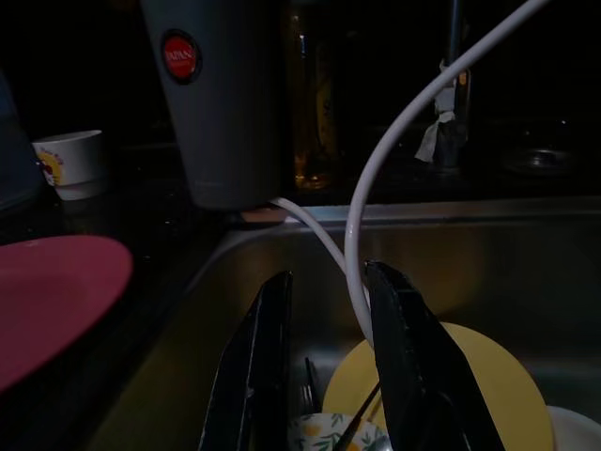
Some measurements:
Find the depth of the white hose at (353, 231).
approximately 0.276 m

Any idea how far the spot at pixel (282, 254) is from the white hose at (353, 231)?
approximately 0.147 m

how far apart the spot at pixel (326, 189) and the spot at pixel (173, 96)
approximately 0.186 m

